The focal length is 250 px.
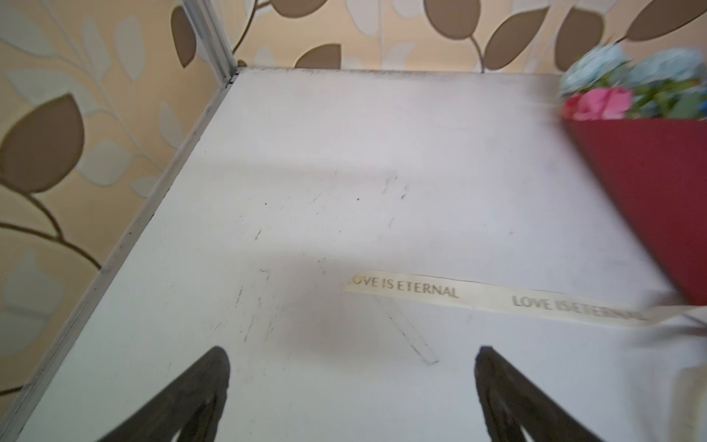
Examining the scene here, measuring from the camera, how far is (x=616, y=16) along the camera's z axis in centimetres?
38.9

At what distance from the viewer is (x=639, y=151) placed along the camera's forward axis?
290 millimetres

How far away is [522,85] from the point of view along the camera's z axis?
0.42 metres

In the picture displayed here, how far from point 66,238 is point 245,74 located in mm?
372

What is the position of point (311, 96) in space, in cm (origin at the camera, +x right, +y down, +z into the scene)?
(-7.3, -20.5, 43.3)

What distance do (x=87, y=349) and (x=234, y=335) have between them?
14.3cm

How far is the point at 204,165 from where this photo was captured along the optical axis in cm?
35.7

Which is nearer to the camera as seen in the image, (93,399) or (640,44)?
(93,399)

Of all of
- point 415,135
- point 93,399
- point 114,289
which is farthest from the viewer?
point 415,135

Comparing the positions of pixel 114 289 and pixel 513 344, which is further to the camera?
pixel 114 289

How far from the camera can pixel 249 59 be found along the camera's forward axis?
521 millimetres

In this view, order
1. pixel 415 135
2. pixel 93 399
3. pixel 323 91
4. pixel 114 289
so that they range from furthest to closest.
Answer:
pixel 323 91, pixel 415 135, pixel 114 289, pixel 93 399

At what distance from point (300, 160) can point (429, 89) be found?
25.9cm

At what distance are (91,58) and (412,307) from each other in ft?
1.39

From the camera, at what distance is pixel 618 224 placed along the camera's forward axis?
0.922 ft

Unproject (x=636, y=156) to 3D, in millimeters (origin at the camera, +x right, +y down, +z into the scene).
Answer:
(332, -71, 291)

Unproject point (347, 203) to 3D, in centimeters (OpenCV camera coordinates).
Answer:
(-0.7, -2.1, 31.1)

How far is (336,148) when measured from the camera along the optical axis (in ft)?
1.18

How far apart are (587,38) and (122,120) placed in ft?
2.33

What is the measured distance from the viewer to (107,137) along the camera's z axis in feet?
0.95

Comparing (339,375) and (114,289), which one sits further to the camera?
(114,289)

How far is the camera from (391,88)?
0.44m

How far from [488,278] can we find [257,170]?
314mm
